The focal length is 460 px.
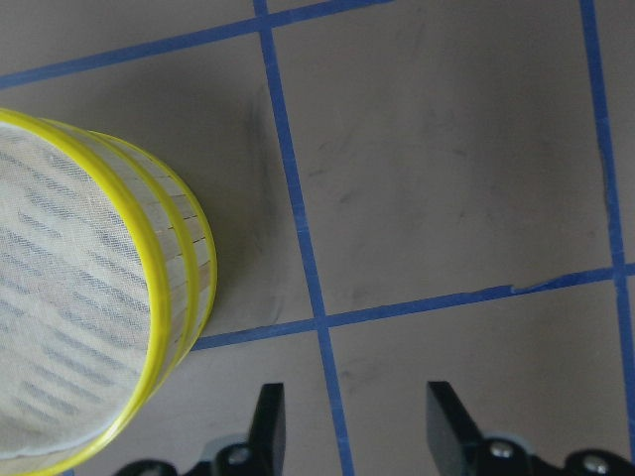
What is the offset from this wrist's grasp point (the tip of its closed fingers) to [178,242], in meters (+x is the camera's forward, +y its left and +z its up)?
(0.129, 0.102, 0.055)

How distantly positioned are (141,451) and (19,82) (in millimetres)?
321

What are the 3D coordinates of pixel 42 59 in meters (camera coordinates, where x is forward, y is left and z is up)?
(0.357, 0.221, 0.138)

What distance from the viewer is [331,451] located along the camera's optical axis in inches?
15.23

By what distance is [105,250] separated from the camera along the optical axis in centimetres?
28.4

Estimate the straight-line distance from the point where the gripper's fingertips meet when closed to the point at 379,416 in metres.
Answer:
0.242

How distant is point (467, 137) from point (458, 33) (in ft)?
0.253

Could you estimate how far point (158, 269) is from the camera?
251mm

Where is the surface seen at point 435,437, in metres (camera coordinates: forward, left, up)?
(0.147, -0.036, -0.065)

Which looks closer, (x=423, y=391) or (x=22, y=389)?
(x=22, y=389)

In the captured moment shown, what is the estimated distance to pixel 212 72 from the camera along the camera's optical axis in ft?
1.159

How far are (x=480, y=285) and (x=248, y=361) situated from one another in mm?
199

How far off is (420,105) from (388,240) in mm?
106

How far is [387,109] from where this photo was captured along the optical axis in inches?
13.81

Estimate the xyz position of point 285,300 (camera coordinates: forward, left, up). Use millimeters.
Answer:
(373, 31, -54)

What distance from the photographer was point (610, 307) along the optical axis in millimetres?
362

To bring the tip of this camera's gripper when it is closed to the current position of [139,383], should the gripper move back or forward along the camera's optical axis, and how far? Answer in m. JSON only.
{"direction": "forward", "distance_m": 0.096}

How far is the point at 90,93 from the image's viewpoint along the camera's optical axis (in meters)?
0.359

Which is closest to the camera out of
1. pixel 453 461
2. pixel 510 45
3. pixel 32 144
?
pixel 453 461

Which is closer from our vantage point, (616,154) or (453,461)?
(453,461)

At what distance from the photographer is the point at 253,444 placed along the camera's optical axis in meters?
0.116

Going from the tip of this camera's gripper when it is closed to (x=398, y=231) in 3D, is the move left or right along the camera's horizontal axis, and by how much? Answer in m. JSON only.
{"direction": "right", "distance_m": 0.048}

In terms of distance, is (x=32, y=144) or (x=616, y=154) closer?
(x=32, y=144)

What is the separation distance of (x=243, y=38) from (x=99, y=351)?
0.806ft

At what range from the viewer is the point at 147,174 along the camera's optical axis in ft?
0.988

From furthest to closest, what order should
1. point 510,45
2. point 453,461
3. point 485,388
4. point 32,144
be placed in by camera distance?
1. point 485,388
2. point 510,45
3. point 32,144
4. point 453,461

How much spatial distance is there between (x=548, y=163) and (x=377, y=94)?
14.1 centimetres
